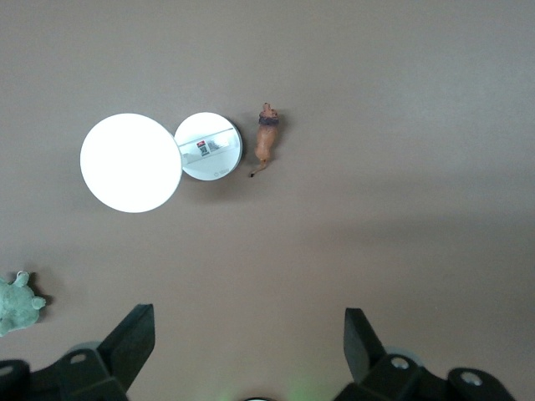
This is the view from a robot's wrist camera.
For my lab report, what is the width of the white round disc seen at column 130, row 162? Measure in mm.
117 mm

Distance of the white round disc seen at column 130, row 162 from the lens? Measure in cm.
38.1 cm

